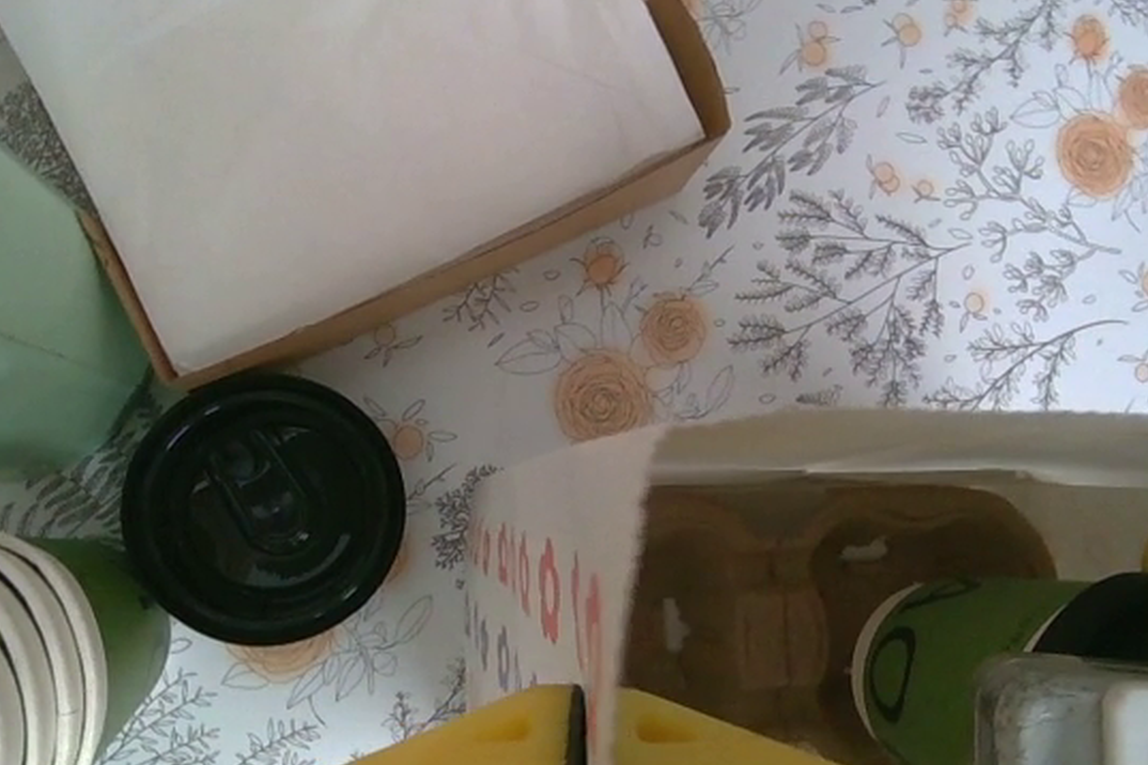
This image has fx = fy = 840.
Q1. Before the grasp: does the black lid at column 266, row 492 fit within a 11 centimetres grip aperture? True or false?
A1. True

